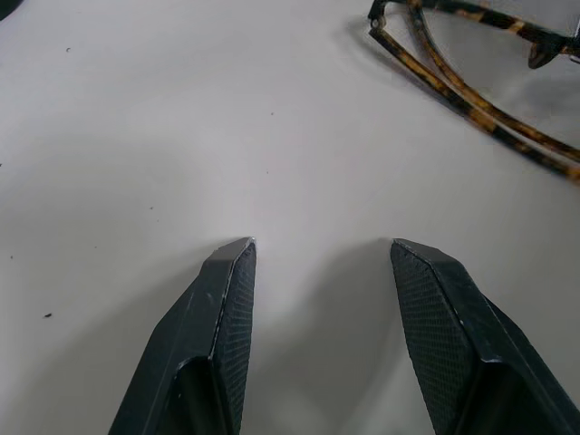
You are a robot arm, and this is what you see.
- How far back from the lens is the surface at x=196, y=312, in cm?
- Close to 6.8 cm.
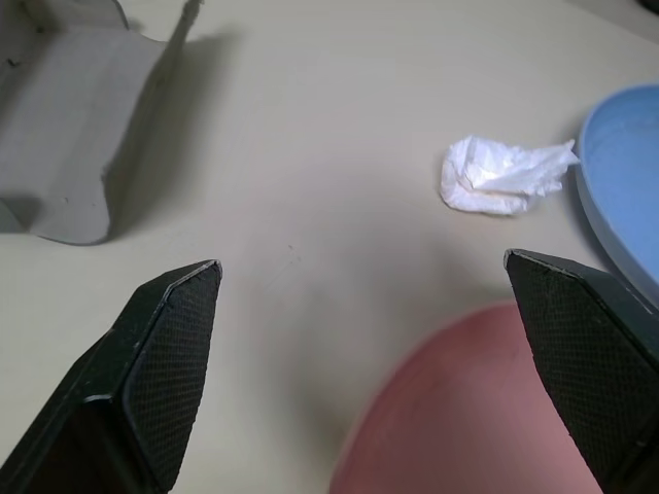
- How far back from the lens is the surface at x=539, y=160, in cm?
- Close to 19.9 cm.
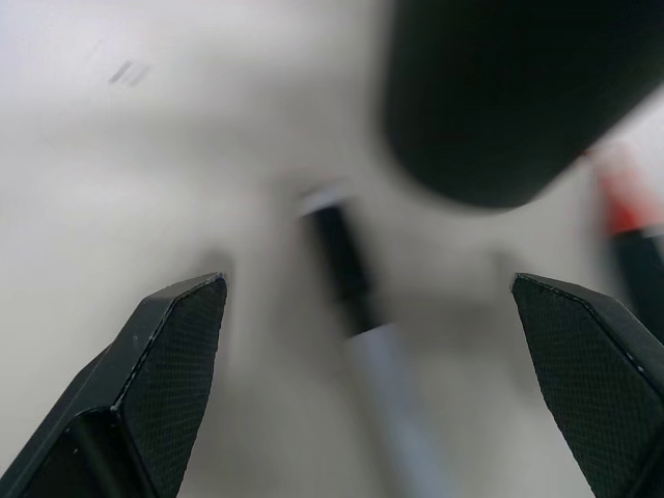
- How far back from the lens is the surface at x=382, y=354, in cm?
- Close to 9.9 cm.
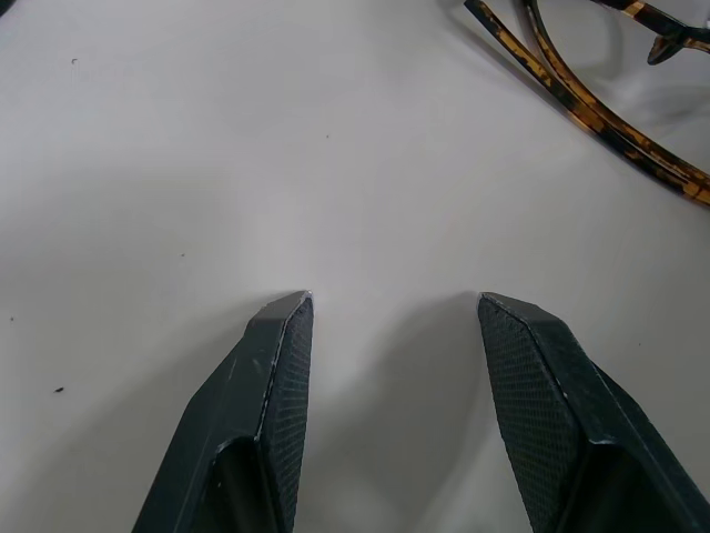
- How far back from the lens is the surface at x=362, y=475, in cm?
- Close to 9.7 cm.
